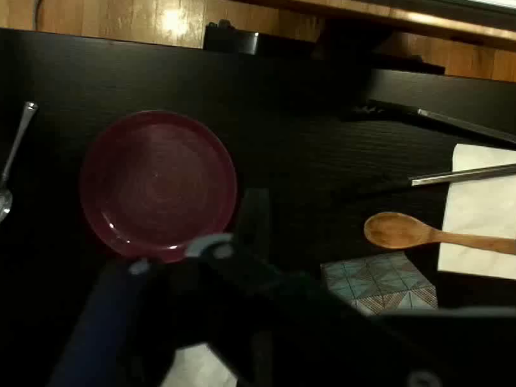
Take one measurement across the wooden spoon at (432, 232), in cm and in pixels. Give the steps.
Actual size ≈ 17.6 cm
Edge pixels: (363, 229), (497, 236)
Apparent size = √((497 - 363)² + (236 - 229)²) = 134 px
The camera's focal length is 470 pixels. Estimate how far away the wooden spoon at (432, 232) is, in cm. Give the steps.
Distance from the camera = focal length · actual size / apparent size = 470 · 17.6 / 134 = 61.7 cm
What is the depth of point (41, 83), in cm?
57.4
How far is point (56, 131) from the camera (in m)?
0.579
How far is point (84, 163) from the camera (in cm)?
56.6
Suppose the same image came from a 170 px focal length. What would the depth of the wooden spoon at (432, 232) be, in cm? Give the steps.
Distance from the camera = focal length · actual size / apparent size = 170 · 17.6 / 134 = 22.3 cm
